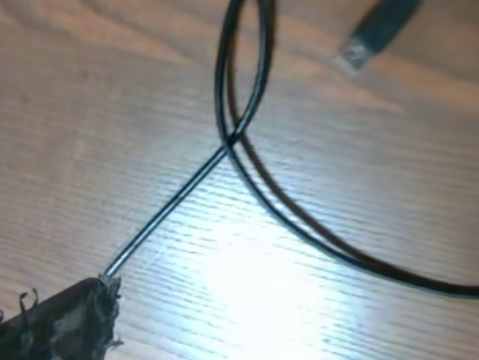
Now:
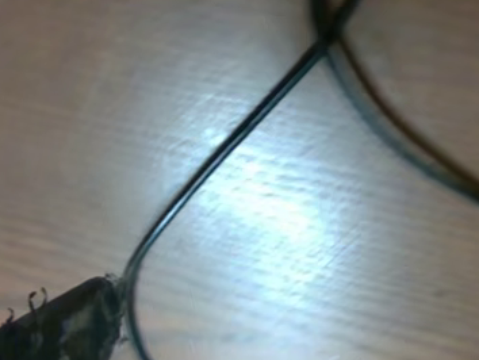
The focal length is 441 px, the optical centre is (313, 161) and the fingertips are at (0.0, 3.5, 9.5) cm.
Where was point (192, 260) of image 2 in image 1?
[133, 305]
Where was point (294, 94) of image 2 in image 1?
[212, 176]
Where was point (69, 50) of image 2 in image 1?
[55, 139]
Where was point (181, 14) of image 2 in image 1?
[134, 118]
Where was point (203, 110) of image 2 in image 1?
[146, 186]
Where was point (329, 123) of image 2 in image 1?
[237, 199]
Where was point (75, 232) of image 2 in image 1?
[44, 278]
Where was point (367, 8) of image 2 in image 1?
[260, 119]
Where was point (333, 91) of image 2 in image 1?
[238, 175]
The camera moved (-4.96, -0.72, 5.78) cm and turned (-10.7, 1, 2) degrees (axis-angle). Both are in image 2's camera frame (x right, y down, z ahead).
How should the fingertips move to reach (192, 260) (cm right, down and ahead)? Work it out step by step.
Match in image 1: (133, 305)
Lens distortion: small
With the camera's turn undone = (133, 305) rotated by (10.7, -1, -2) degrees = (135, 225)
Parallax in x = 135 - 192 = -57 px
Pixels from centre = 135 - 313 = -178 px
Depth = (focal length * move right - pixels from centre * move ahead) / parallax = (441 * (-4.96) - (-178) * 5.78) / (-57) = (-2187.36 - (-1028.84)) / (-57) = -1158.52 / (-57) = 20.3 cm
Right of the camera = (x - centre x) * depth / focal length = (192 - 313) * 20.3 / 441 = -5.6 cm
Down from the camera = (y - centre y) * depth / focal length = (260 - 161) * 20.3 / 441 = 4.6 cm
Offset = (right, down, depth) - fingertips = (-5.6, 4.6, 20.3) - (0.0, 3.5, 9.5) = (-5.6, 1.1, 10.8) cm
Would the fingertips close on that exact spot? no
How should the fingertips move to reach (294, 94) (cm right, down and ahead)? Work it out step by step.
Match in image 1: (212, 176)
Lens distortion: small
With the camera's turn undone = (212, 176) rotated by (10.7, -1, -2) degrees = (202, 97)
Parallax in x = 202 - 294 = -92 px
Pixels from centre = 202 - 313 = -111 px
Depth = (focal length * move right - pixels from centre * move ahead) / parallax = (441 * (-4.96) - (-111) * 5.78) / (-92) = (-2187.36 - (-641.58)) / (-92) = -1545.78 / (-92) = 16.8 cm
Right of the camera = (x - centre x) * depth / focal length = (294 - 313) * 16.8 / 441 = -0.7 cm
Down from the camera = (y - centre y) * depth / focal length = (94 - 161) * 16.8 / 441 = -2.6 cm
Offset = (right, down, depth) - fingertips = (-0.7, -2.6, 16.8) - (0.0, 3.5, 9.5) = (-0.7, -6.1, 7.3) cm
Would the fingertips close on that exact spot? no
